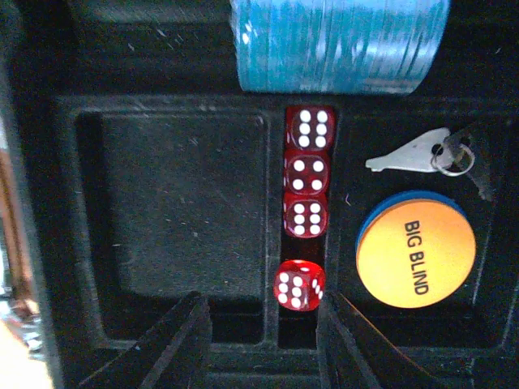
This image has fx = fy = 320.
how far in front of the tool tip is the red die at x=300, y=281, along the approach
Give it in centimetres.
About 2.6 centimetres along the axis.
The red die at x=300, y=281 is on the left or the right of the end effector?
Confirmed: right.
